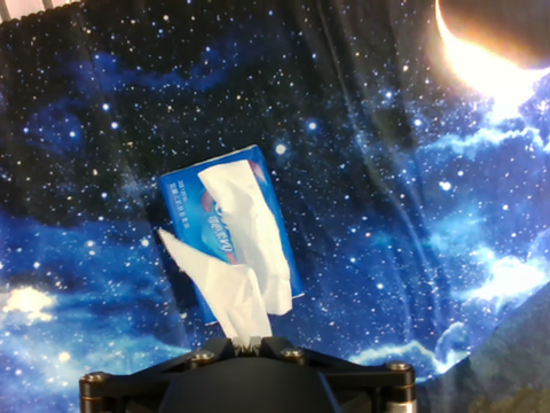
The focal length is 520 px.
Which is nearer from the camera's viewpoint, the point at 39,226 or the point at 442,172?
the point at 39,226

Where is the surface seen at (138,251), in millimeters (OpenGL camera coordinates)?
(-130, -43, -486)

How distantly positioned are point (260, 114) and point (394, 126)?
0.424 ft

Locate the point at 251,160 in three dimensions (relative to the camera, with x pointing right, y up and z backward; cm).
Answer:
(-2.0, 4.0, -44.7)

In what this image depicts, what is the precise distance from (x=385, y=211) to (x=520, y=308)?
0.563 feet

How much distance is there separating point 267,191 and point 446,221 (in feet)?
0.624

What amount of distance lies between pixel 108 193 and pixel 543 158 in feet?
1.390

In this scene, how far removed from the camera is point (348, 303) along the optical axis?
1.685ft

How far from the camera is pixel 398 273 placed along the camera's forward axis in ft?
1.695

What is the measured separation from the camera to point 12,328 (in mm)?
478

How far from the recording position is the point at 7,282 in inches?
18.67

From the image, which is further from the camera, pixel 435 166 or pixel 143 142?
pixel 435 166

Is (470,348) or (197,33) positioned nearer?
(197,33)

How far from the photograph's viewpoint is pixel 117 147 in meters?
0.476

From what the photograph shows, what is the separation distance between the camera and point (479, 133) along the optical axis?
515 mm

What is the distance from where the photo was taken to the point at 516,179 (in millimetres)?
523

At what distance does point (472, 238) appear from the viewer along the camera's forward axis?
0.524 metres

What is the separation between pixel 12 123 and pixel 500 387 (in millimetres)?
540

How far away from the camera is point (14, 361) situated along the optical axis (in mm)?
481

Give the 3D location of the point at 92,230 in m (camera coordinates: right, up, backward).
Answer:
(-0.172, -0.022, -0.480)

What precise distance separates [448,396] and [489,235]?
0.167m
